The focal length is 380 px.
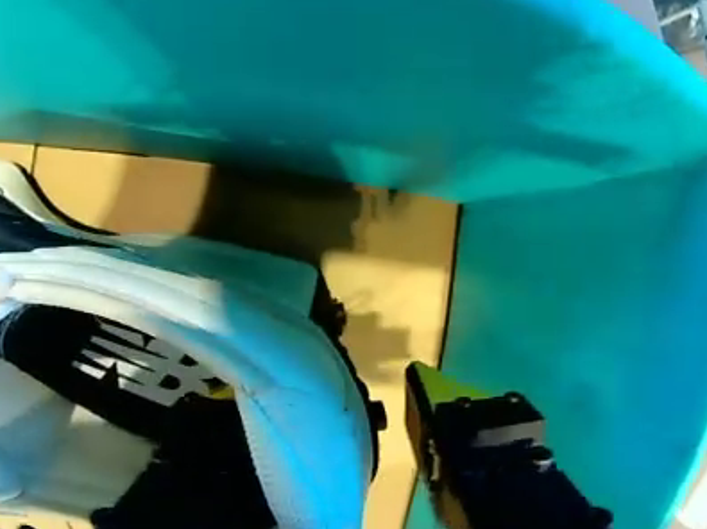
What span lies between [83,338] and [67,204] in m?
0.071

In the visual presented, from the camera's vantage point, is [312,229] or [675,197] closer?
[675,197]

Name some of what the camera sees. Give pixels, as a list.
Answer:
- white shoe [54, 320]

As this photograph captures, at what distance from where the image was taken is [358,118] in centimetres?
8.1

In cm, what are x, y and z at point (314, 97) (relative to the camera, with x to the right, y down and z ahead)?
(-0.8, -3.3, 7.1)

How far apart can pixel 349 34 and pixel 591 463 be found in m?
0.119

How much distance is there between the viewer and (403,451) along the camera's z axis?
18.4 centimetres

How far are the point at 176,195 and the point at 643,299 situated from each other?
0.559ft

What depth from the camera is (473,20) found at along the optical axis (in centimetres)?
3.8

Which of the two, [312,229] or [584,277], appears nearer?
[584,277]

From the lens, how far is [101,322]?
10.8 cm

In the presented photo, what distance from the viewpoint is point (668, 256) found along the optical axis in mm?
67

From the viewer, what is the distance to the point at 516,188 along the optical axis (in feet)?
0.405

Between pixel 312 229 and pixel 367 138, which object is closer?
pixel 367 138

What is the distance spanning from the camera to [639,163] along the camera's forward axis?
0.237 ft

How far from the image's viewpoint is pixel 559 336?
105 millimetres

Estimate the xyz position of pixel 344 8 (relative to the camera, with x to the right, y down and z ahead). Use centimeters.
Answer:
(-0.1, -3.1, 3.9)

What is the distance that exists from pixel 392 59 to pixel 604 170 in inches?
2.76
